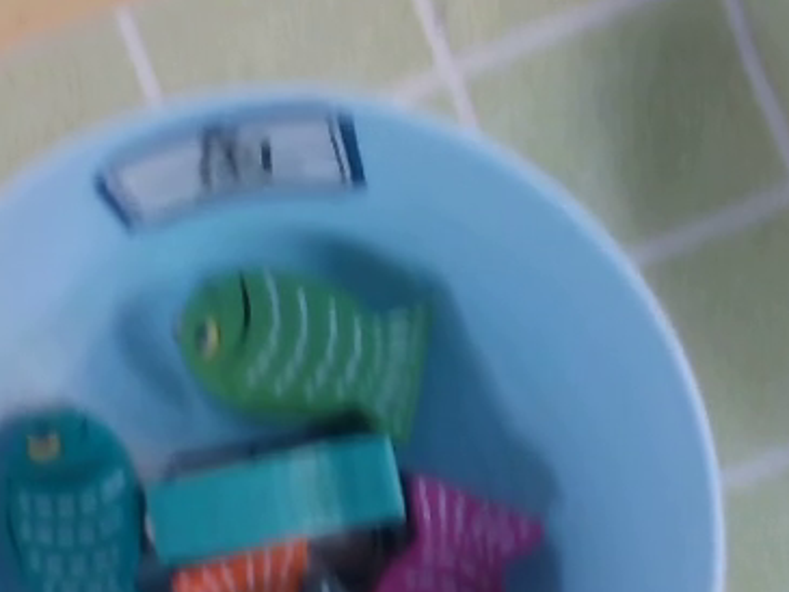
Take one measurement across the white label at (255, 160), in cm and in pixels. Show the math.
True span ~ 3.7 cm
Edges: (101, 189), (356, 142)
Span in pixels = sqrt((356 - 101)**2 + (189 - 142)**2) = 259 px
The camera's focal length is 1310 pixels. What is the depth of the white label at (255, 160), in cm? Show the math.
Distance from the camera = focal length * true span / span in pixels = 1310 * 3.7 / 259 = 18.7 cm
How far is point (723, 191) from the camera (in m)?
0.224
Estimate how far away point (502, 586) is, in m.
0.211
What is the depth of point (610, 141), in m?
0.225
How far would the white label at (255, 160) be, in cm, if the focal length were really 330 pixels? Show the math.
Distance from the camera = focal length * true span / span in pixels = 330 * 3.7 / 259 = 4.7 cm
